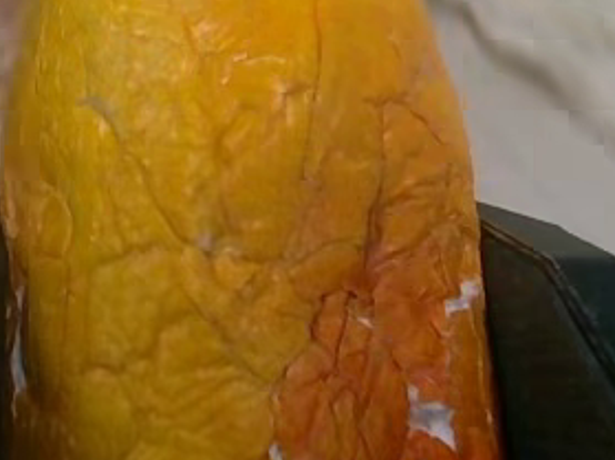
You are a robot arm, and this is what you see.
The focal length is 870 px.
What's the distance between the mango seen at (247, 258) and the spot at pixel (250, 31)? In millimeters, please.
Estimated: 19 millimeters.

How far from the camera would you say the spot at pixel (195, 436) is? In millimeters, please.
Approximately 66 millimeters.

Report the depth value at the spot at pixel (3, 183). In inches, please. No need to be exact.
Roughly 3 inches from the viewpoint.

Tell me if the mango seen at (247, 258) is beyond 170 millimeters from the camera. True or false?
False.

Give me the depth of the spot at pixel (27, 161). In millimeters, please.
Somewhere near 75 millimeters.

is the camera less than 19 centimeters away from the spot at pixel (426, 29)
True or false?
True.

